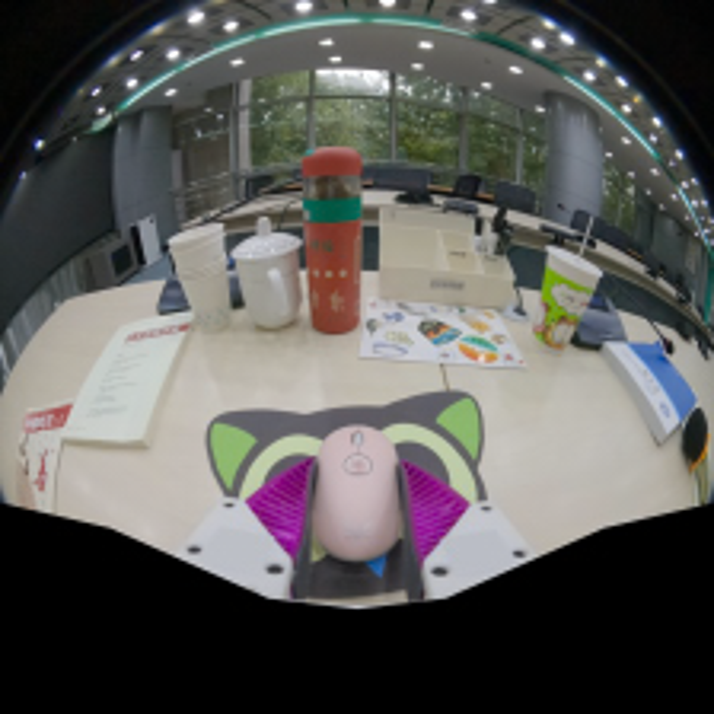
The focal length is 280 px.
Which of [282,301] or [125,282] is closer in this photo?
[282,301]

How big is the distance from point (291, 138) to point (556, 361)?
16.722 feet

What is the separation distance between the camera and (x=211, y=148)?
3301 mm

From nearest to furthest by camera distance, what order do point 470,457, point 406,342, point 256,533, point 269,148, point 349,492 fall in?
point 256,533, point 349,492, point 470,457, point 406,342, point 269,148

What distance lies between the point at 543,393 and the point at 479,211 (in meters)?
1.465

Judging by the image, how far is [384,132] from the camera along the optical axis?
352.6 cm

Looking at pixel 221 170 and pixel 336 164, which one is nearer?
pixel 336 164

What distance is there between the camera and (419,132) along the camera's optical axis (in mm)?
3500

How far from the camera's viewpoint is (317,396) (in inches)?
10.48

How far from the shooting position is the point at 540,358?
315 millimetres

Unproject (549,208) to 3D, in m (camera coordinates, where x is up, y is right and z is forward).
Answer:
(2.072, 2.705, 2.773)

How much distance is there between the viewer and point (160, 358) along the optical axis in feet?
0.963

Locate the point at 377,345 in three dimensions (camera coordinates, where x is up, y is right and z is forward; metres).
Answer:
(0.012, 0.024, 0.330)

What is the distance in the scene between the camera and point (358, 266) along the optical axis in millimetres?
310

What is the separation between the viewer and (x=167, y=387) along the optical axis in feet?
0.871

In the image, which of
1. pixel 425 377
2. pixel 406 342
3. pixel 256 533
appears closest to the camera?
pixel 256 533

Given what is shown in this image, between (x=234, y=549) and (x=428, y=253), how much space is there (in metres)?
0.445

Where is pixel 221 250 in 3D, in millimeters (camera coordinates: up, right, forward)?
(135, -174, 308)

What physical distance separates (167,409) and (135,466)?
0.078 m

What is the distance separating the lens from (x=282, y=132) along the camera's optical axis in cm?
343.5

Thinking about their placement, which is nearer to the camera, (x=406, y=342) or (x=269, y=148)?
(x=406, y=342)

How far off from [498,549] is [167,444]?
0.881 feet

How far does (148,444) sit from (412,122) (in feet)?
17.307
